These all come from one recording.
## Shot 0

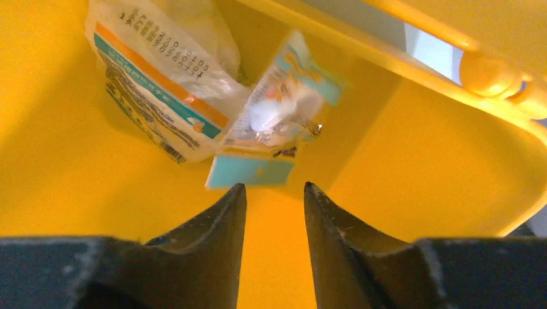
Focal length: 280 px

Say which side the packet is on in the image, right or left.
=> left
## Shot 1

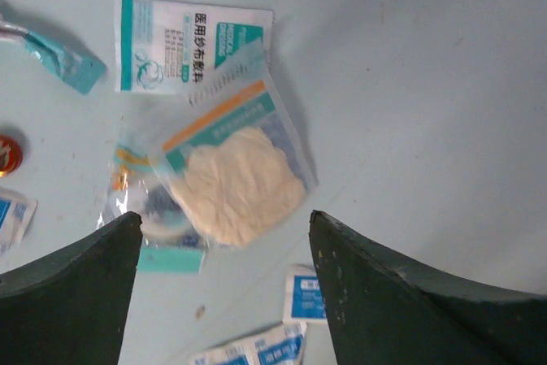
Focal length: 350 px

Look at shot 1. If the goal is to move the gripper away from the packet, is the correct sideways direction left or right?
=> right
